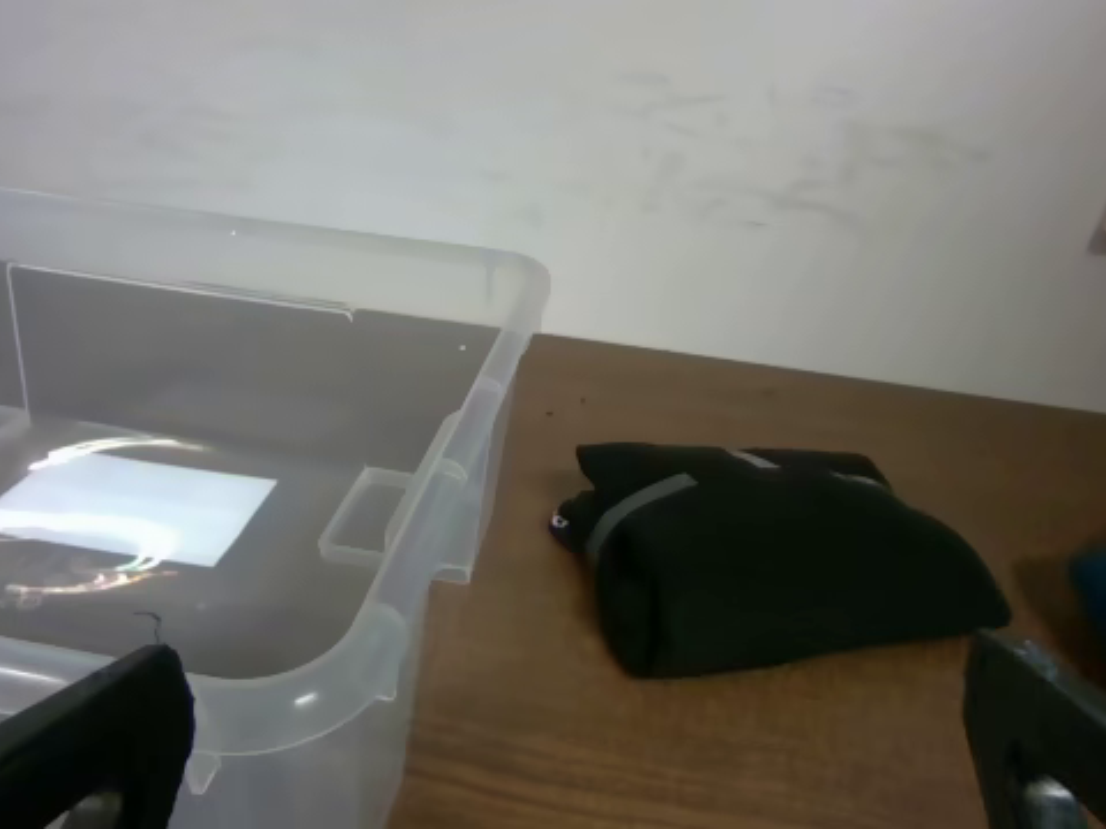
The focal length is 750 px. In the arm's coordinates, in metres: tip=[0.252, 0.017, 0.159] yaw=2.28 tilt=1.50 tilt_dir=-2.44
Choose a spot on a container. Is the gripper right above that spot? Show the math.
Container: pixel (162, 404)
Spot straight below the gripper: below the image
Offset right in the image ≈ -0.210 m
Offset up in the image ≈ 0.307 m
Image right, in the arm's axes = (cos(yaw), sin(yaw)) = (cos(2.28), sin(2.28)) = (-0.651, 0.759)
Image up, in the arm's axes = (-sin(yaw), cos(yaw)) = (-0.759, -0.651)
Move = offset right × image right + offset up × image up = -0.210 × (-0.651, 0.759) + 0.307 × (-0.759, -0.651) = (-0.096, -0.359) m
Goal = tip + move = (0.252, 0.017) + (-0.096, -0.359) = (0.156, -0.342) m
Length of the move = √((-0.096)² + (-0.359)²) = 0.372 m
Lined up (within 0.02 m)? 0.372 ≥ 0.02, so no
